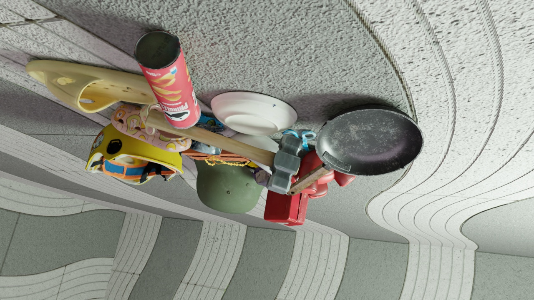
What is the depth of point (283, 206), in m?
1.248
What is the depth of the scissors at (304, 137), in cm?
92.6
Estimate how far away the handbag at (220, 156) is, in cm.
105.2
